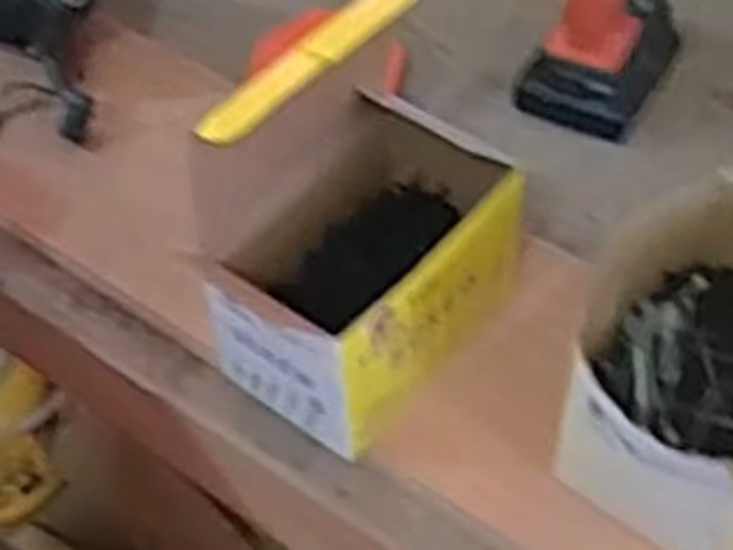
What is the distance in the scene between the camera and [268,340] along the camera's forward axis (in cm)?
63.5

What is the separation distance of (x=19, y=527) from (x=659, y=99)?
0.791 m

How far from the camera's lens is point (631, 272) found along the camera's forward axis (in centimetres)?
64.0

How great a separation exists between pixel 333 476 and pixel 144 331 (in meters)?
0.145

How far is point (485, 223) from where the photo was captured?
0.640 meters

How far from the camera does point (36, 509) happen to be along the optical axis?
1.297 meters

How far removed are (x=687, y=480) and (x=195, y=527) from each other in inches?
26.41

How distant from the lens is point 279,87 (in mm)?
565

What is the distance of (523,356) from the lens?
2.262 ft

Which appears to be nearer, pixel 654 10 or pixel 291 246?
pixel 291 246

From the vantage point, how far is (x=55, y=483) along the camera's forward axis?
1.296 metres

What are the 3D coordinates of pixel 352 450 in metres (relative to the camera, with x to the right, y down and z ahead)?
(-0.007, 0.087, 0.648)

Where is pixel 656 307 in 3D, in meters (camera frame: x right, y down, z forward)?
(0.142, 0.016, 0.646)

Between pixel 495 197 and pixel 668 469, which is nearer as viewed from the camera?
pixel 668 469

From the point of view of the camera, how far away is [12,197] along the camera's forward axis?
2.590 ft

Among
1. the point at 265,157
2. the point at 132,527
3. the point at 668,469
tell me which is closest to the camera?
the point at 668,469

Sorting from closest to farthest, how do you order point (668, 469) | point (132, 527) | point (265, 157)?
point (668, 469) < point (265, 157) < point (132, 527)

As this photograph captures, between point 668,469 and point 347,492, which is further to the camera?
point 347,492

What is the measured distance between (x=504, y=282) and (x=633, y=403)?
4.43 inches

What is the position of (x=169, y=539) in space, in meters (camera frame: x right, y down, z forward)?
(-0.179, 0.241, 1.193)

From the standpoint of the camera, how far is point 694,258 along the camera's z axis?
2.108 feet

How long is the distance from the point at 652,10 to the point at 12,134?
0.407 meters

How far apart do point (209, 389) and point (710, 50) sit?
1.332ft
